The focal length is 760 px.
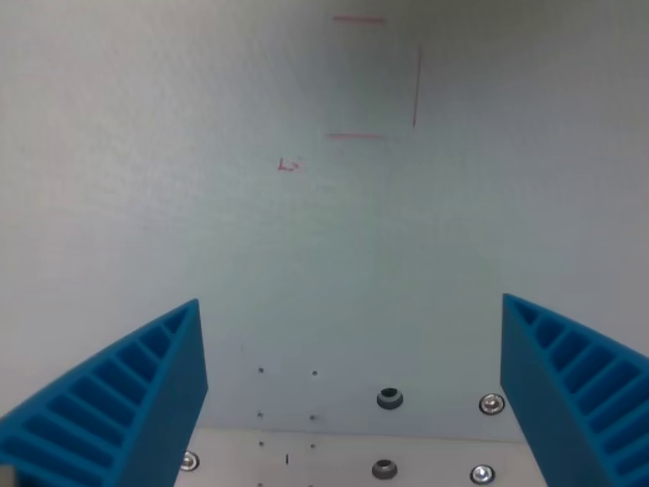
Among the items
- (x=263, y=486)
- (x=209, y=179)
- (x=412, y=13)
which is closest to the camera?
(x=412, y=13)

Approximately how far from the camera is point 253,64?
433 millimetres

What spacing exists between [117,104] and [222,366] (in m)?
0.186

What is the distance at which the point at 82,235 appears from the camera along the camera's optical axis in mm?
477

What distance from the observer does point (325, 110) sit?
443 millimetres

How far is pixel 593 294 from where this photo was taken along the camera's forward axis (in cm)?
49.2

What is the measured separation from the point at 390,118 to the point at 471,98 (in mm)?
48

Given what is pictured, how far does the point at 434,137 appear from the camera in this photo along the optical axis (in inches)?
17.69

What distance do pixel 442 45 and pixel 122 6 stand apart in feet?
0.577

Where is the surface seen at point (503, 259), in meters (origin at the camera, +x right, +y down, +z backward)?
(0.114, 0.010, -0.482)

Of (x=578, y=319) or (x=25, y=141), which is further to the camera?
(x=578, y=319)

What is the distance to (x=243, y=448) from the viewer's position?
546mm

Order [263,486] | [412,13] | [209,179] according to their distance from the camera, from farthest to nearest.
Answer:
[263,486] → [209,179] → [412,13]

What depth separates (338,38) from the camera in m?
0.427

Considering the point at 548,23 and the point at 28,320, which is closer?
the point at 548,23

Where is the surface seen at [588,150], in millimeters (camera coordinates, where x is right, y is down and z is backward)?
(157, -55, -452)

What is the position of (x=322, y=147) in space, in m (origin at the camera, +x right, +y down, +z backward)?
(-0.001, -0.057, -0.452)

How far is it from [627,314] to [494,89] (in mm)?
180

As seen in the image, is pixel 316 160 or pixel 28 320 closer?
pixel 316 160

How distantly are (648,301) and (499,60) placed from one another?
0.629 ft

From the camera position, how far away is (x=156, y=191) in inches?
18.30

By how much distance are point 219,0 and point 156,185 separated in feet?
0.376

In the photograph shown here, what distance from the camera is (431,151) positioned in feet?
1.485
